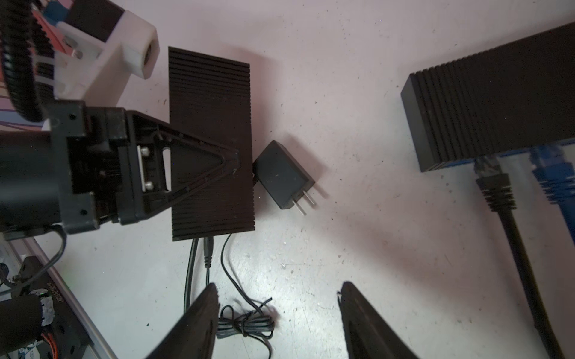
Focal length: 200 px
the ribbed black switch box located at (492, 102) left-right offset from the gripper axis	14 centimeters right.
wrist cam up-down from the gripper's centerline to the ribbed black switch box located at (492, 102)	7 centimeters up.
